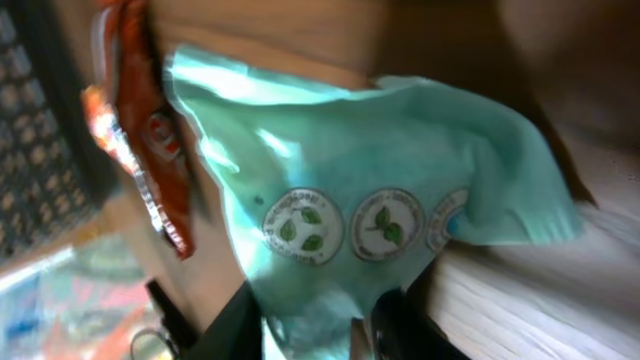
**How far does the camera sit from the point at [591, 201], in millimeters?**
65 mm

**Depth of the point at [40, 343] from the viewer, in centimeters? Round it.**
87 cm

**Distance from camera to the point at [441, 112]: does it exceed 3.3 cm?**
yes

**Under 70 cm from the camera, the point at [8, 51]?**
yes

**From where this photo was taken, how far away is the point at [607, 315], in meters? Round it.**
0.07 m

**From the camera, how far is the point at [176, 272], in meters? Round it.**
0.43 m

